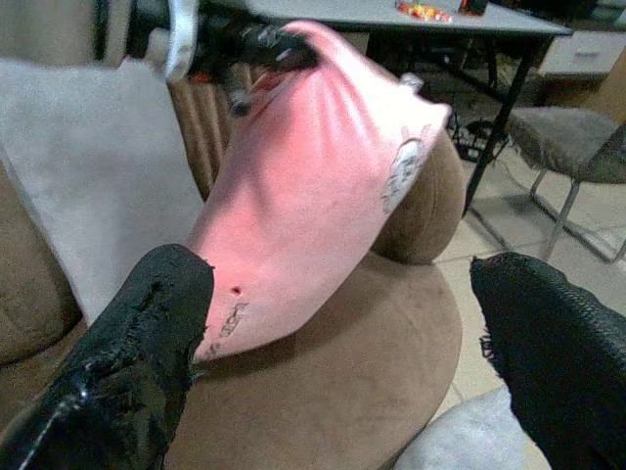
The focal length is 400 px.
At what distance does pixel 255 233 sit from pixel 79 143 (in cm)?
26.5

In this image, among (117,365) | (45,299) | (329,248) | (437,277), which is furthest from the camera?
(437,277)

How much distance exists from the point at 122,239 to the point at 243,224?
0.764 ft

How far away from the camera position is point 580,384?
0.220 feet

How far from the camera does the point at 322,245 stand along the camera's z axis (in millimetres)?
438

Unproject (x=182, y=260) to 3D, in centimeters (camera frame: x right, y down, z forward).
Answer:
(-2.9, 0.7, 8.8)

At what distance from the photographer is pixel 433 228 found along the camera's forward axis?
2.473ft

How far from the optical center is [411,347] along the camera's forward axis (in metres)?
0.632

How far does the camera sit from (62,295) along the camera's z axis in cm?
55.1

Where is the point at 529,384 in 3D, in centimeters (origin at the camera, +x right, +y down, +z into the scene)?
(4.4, 3.1, 8.1)

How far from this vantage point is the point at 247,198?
393 millimetres

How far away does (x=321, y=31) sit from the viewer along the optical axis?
349 millimetres

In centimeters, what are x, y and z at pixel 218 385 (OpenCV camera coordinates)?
(-12.1, 20.0, 51.5)

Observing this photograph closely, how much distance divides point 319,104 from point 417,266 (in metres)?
0.520

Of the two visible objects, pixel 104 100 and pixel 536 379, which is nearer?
pixel 536 379

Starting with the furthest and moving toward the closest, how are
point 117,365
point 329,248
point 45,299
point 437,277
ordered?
1. point 437,277
2. point 45,299
3. point 329,248
4. point 117,365

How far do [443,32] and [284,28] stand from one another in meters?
0.878

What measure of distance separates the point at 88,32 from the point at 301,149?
0.192 meters

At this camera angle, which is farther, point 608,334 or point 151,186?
point 151,186

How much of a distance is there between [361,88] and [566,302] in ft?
1.085

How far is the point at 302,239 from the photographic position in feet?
1.380

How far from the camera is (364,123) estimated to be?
38.1 cm

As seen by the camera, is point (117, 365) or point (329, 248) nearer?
point (117, 365)
